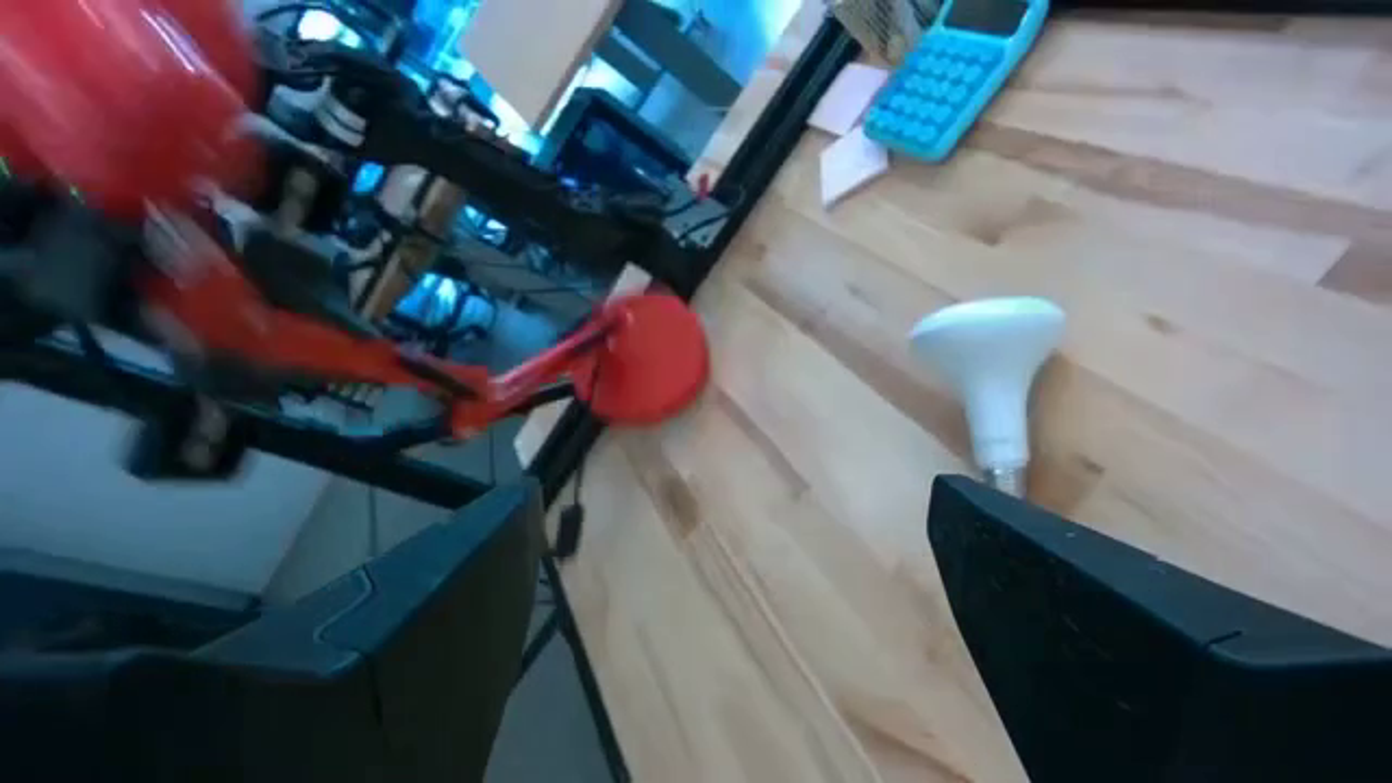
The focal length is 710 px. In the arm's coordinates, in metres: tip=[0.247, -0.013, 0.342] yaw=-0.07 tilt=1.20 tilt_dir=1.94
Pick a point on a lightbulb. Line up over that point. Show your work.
Lightbulb: at (984, 340)
Spot straight below the gripper: (1330, 771)
Error right in the picture ≈ -0.054 m
Error up in the picture ≈ 0.226 m
Picture right, in the arm's axes = (cos(yaw), sin(yaw)) = (cos(-0.07), sin(-0.07)) = (0.998, -0.070)
Picture up, in the arm's axes = (-sin(yaw), cos(yaw)) = (0.070, 0.998)
Move = error right × picture right + error up × picture up = -0.054 × (0.998, -0.070) + 0.226 × (0.070, 0.998) = (-0.038, 0.229) m
Target = tip + move = (0.247, -0.013) + (-0.038, 0.229) = (0.209, 0.216) m
Distance to move = √((-0.038)² + 0.229²) = 0.232 m
Already lined up (within 0.02 m)? 0.232 ≥ 0.02, so no
